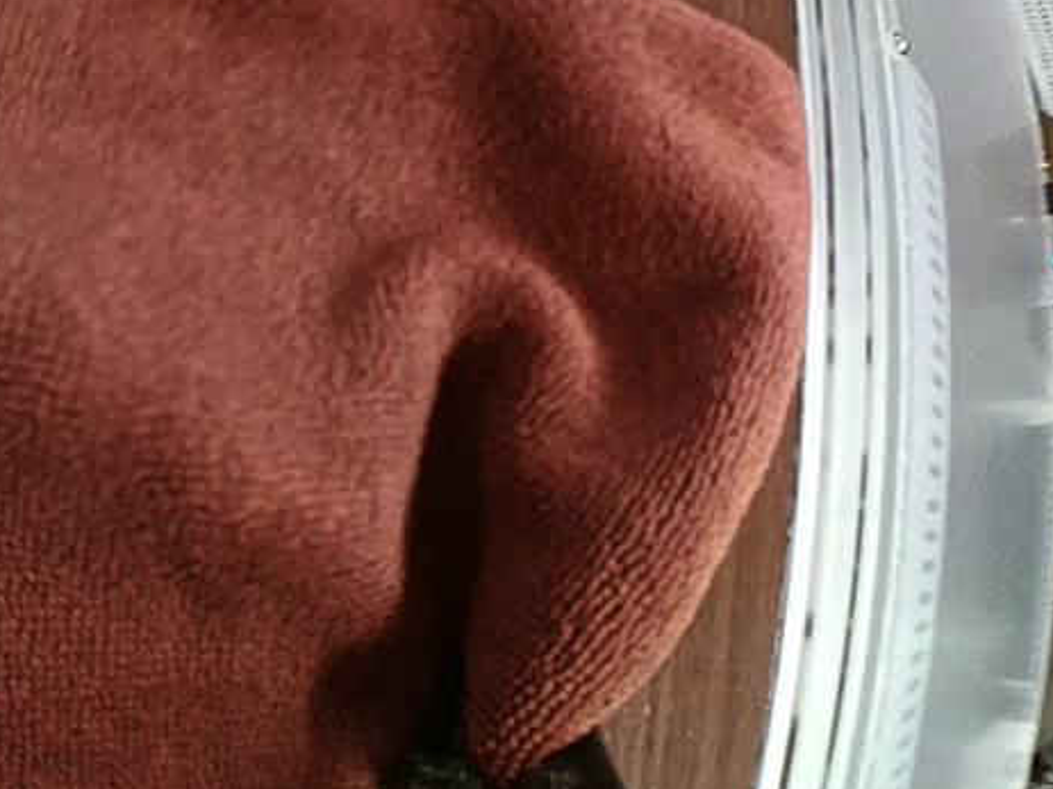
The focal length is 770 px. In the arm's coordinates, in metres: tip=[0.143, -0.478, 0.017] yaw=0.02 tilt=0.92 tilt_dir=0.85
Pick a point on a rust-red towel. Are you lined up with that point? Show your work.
Rust-red towel: at (278, 271)
Where the gripper would land, going straight down: (451, 673)
Error right in the picture: about -0.035 m
Error up in the picture: about 0.051 m
Picture right, in the arm's axes = (cos(yaw), sin(yaw)) = (cos(0.02), sin(0.02)) = (1.000, 0.020)
Picture up, in the arm's axes = (-sin(yaw), cos(yaw)) = (-0.020, 1.000)
Move = error right * picture right + error up * picture up = -0.035 * (1.000, 0.020) + 0.051 * (-0.020, 1.000) = (-0.036, 0.050) m
Target = tip + move = (0.143, -0.478) + (-0.036, 0.050) = (0.107, -0.428) m
Distance to move = sqrt((-0.036)^2 + 0.050^2) = 0.062 m
Lined up (within 0.02 m)? 0.062 >= 0.02, so no
